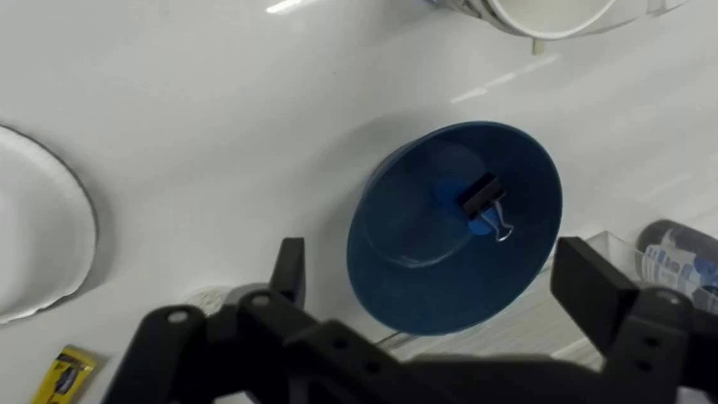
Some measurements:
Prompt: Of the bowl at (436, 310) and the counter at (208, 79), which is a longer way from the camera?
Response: The bowl.

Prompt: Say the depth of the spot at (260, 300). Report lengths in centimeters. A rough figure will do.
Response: ~11cm.

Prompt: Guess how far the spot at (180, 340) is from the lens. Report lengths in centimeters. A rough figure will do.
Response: ~10cm.

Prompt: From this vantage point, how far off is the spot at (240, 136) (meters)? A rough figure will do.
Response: ~0.33m.

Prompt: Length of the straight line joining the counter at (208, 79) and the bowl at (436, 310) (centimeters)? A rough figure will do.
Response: ~25cm.

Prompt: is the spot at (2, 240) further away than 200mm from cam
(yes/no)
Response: Yes.

